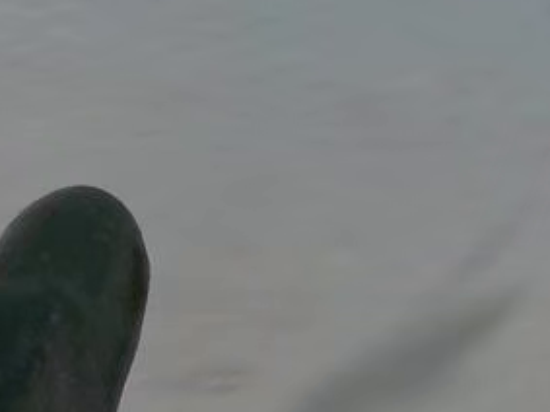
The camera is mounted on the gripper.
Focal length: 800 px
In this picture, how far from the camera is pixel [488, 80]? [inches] 9.0 in
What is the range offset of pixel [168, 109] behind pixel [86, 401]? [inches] 5.2 in
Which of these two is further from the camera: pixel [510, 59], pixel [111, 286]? Pixel [510, 59]
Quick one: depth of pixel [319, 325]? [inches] 10.9 in
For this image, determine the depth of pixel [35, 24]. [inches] 7.4 in
